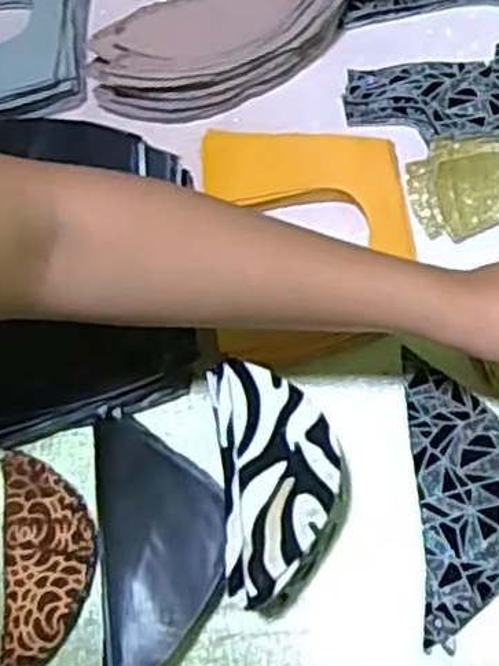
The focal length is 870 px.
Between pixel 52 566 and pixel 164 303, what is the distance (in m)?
0.20

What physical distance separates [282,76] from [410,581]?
1.104ft

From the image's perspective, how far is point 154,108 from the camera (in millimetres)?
596

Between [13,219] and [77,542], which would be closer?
[13,219]

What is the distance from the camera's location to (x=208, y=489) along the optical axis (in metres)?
0.51

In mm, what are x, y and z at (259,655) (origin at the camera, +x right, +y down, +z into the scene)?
(6, 175, 507)

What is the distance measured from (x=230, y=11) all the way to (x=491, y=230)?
0.751ft

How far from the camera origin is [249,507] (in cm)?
45.4

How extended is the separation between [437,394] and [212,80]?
251mm

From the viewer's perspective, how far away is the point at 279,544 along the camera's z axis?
0.45 m

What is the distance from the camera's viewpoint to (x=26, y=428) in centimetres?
53.0

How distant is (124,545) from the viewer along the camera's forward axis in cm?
48.4

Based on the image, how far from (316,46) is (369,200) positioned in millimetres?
119

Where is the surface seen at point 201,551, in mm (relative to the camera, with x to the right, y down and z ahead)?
(-25, 115, 488)

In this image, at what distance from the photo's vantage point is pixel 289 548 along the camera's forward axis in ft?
1.47

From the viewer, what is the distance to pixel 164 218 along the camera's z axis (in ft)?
1.24

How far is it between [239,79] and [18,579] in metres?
0.34

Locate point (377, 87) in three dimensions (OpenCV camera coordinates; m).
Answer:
(0.088, -0.169, 0.577)

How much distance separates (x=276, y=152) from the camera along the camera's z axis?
1.863ft

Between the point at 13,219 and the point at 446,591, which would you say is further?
the point at 446,591
